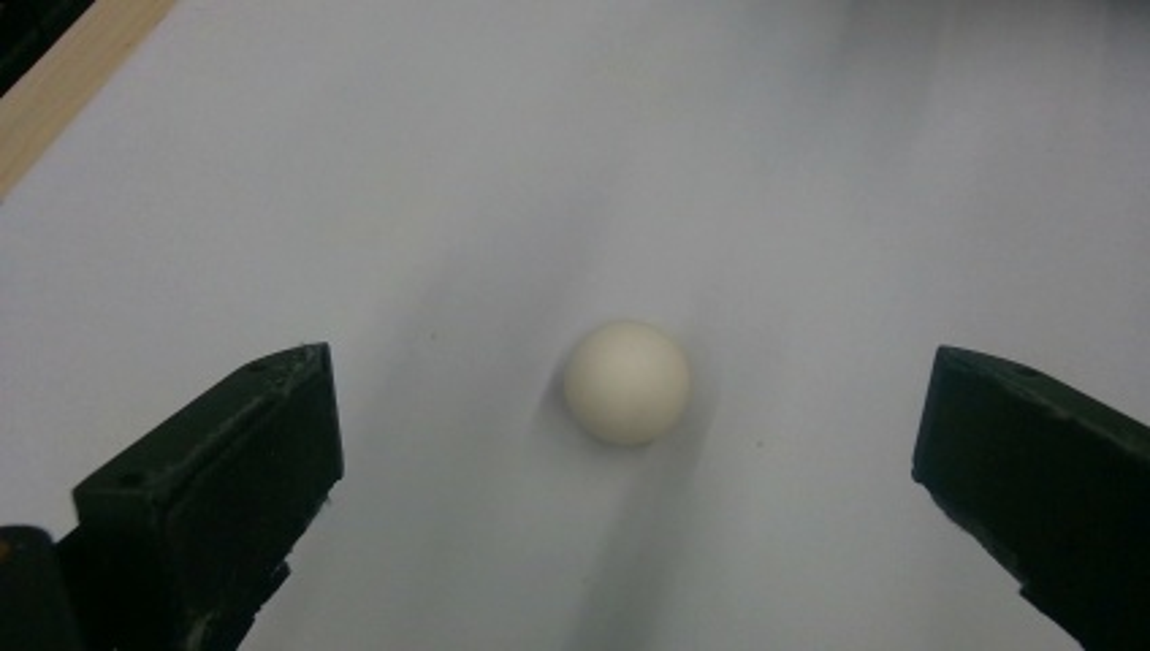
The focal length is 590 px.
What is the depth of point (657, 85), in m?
0.274
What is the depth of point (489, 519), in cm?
20.3
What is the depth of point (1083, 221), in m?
0.222
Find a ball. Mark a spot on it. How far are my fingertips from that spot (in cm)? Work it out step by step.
Where the fingertips would meet: pixel (625, 365), depth ≈ 11.4 cm
Ball: pixel (625, 381), depth ≈ 18.0 cm
Forward = object depth − fingertip depth = 18.0 − 11.4 = 6.6 cm
Right of the fingertips ≈ 0.6 cm
Down from the fingertips ≈ 0.9 cm
Total distance = √(forward² + right² + down²) = √(6.6² + 0.6² + 0.9²) = 6.7 cm
